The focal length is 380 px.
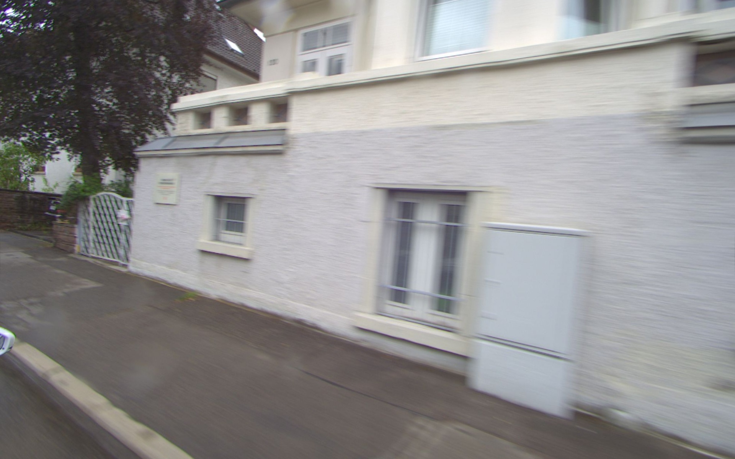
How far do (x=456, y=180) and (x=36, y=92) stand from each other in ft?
32.9

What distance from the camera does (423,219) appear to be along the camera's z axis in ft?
13.7

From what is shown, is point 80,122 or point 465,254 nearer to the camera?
point 465,254

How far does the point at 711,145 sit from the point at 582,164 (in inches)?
32.4

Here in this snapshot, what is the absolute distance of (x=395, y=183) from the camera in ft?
13.5

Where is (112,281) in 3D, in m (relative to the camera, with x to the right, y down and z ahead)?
(-4.20, 0.66, 6.19)

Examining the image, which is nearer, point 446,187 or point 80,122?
point 446,187

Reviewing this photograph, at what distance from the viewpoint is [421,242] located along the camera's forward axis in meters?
4.17

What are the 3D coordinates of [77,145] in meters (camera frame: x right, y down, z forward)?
(-6.14, -1.90, 7.95)

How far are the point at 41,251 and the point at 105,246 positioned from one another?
1.15m

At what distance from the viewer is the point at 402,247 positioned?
14.6 ft

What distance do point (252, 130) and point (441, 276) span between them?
11.2ft

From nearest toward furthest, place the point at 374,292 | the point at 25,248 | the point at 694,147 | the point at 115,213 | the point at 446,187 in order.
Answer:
1. the point at 694,147
2. the point at 446,187
3. the point at 374,292
4. the point at 115,213
5. the point at 25,248

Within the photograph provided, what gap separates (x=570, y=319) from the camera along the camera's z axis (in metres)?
2.92

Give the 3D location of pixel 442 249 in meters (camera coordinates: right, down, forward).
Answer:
(0.80, 0.10, 4.14)

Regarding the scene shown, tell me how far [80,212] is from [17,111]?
10.4 ft

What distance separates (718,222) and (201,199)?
6067 mm

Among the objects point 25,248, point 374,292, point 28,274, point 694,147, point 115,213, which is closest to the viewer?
point 694,147

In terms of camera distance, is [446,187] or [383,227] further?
[383,227]

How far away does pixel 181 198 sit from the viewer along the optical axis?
6.17 meters

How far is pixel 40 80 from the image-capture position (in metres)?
7.46

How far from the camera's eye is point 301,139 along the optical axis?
15.9 ft

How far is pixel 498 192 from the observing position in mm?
3545
